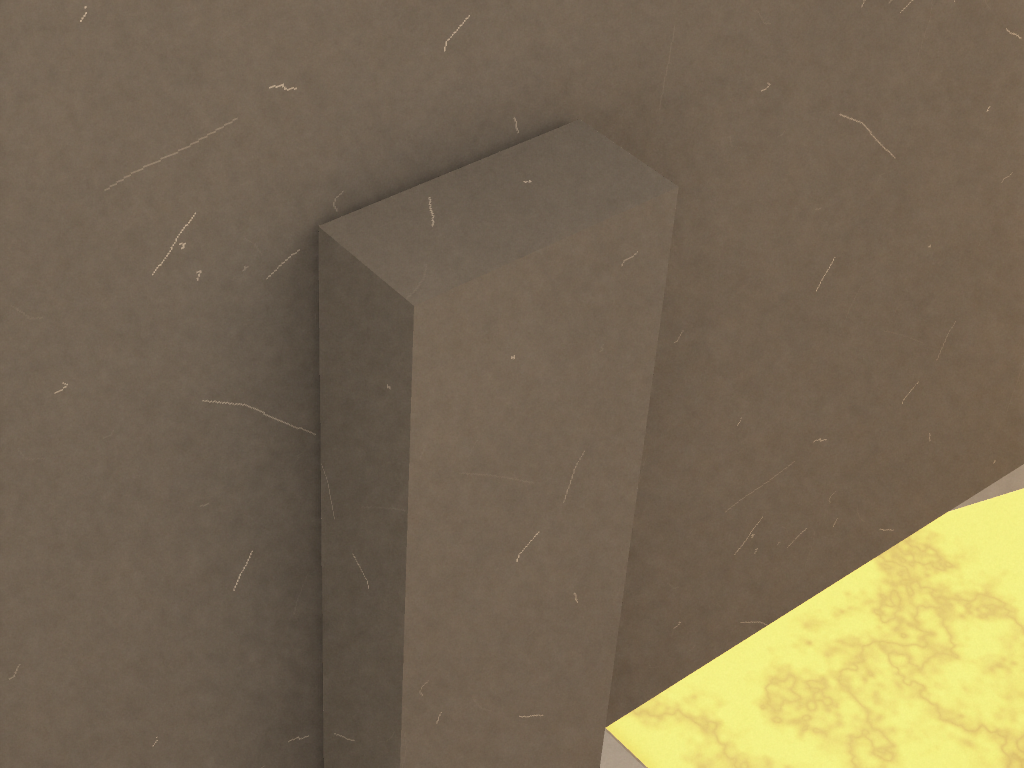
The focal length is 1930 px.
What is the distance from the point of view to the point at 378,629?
34.6 cm

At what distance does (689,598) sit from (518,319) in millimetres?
168

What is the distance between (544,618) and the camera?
368 mm

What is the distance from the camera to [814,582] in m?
0.503

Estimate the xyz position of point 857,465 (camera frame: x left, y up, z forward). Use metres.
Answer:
(-0.086, -0.020, 0.482)

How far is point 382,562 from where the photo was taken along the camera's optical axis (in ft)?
1.097

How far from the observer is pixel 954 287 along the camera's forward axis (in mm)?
464

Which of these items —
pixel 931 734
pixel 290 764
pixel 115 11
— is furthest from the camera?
pixel 931 734

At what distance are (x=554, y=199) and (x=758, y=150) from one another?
0.077 metres

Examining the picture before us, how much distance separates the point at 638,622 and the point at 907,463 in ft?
0.311

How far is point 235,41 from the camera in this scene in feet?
0.905

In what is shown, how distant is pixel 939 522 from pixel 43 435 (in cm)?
43.6

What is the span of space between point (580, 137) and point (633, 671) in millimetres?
175

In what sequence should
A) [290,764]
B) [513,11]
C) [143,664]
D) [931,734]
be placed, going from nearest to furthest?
[513,11] < [143,664] < [290,764] < [931,734]

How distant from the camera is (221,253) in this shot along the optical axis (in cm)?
29.7

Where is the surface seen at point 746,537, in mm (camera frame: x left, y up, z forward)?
(-56, -37, 464)

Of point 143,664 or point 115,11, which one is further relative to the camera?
point 143,664

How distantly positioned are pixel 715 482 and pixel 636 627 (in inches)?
1.61

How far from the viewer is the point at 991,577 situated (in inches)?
25.56

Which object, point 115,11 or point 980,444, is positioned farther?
point 980,444

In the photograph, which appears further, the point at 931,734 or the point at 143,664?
the point at 931,734

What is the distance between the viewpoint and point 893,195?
16.58 inches

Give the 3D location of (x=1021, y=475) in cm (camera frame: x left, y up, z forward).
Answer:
(-53.8, -9.7, 204.0)
